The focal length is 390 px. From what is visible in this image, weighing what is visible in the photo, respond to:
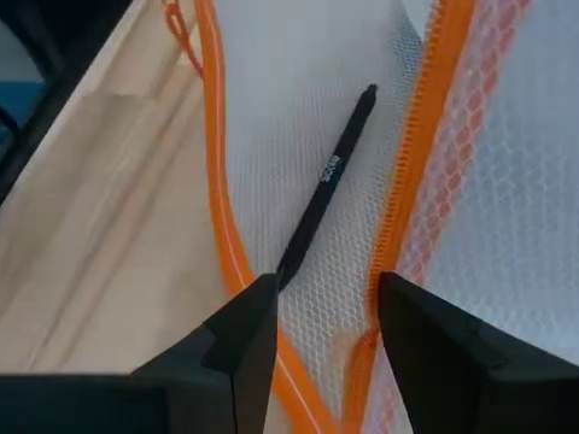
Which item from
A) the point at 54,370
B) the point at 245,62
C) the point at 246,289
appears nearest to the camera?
the point at 246,289

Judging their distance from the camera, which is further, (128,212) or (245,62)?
(245,62)

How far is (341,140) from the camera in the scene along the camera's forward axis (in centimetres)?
23.7

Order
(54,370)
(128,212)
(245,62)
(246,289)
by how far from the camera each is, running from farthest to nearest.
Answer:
1. (245,62)
2. (128,212)
3. (54,370)
4. (246,289)

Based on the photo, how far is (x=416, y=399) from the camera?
8.1cm

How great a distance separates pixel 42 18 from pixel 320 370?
299 mm

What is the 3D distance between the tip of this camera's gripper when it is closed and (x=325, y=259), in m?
0.094

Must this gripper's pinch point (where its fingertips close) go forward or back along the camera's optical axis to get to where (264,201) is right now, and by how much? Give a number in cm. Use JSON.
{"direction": "forward", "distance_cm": 10.8}

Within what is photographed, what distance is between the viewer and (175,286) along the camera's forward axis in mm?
189

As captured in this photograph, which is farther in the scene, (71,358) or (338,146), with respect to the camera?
(338,146)

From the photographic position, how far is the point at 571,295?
170mm

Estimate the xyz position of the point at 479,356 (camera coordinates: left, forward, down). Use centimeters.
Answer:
(-3.0, 6.1, 2.2)

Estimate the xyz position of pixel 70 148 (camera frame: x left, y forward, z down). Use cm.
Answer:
(12.6, 22.3, -3.9)

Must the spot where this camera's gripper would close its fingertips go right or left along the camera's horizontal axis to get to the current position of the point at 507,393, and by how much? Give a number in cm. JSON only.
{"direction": "right", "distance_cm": 1.9}

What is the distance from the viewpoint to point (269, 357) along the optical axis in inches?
3.43

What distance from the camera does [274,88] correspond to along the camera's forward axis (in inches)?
10.05

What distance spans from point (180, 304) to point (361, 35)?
8.68 inches

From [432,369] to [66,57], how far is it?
28.9 cm

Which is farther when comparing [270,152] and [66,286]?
[270,152]

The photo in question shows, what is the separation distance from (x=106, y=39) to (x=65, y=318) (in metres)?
0.197

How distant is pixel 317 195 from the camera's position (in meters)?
0.216

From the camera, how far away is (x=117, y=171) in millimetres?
218

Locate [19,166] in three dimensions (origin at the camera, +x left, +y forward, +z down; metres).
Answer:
(0.149, 0.213, -0.028)

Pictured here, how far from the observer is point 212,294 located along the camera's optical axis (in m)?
0.189

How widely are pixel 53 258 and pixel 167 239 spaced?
5.5cm

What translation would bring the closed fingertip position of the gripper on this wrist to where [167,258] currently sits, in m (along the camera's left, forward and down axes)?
(0.072, 0.087, 0.002)
